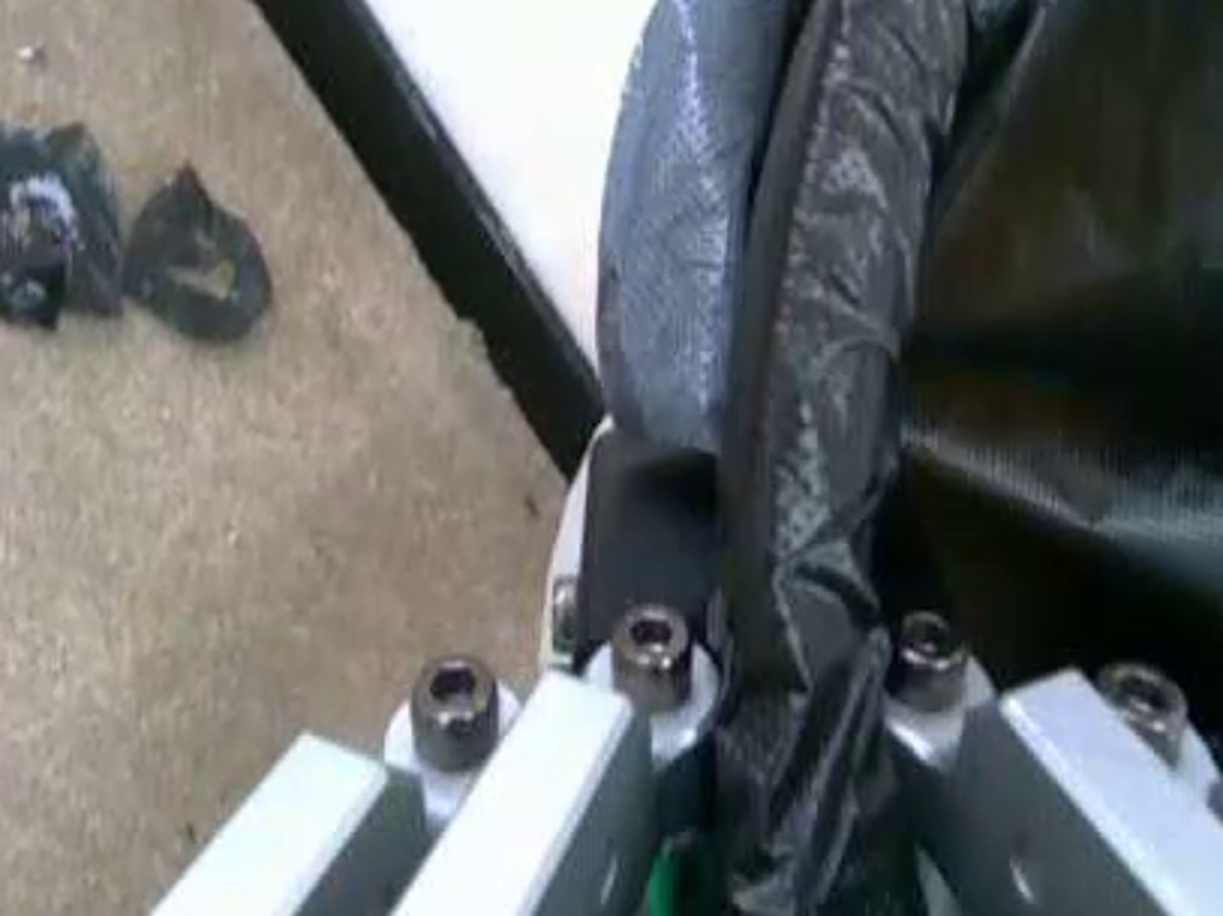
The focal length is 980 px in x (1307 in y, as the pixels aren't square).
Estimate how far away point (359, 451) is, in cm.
46.5
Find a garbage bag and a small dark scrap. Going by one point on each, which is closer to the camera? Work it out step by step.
Garbage bag: at (4, 205), depth ≈ 38.5 cm
Small dark scrap: at (199, 271), depth ≈ 43.7 cm
Comparison: 38.5 < 43.7
Closer: garbage bag
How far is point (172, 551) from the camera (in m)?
0.390
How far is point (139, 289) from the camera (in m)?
0.416
